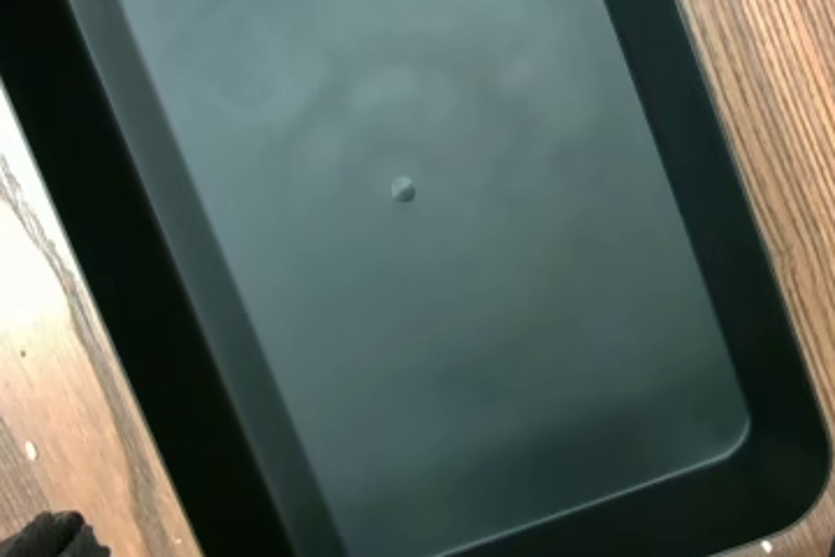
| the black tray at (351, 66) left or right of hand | Left. |
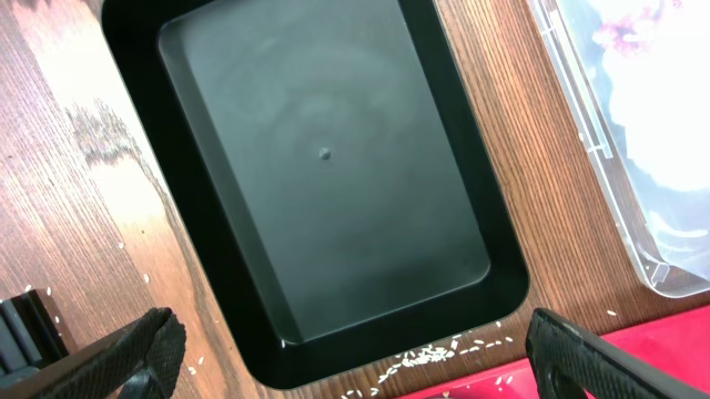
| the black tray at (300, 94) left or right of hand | Left. |
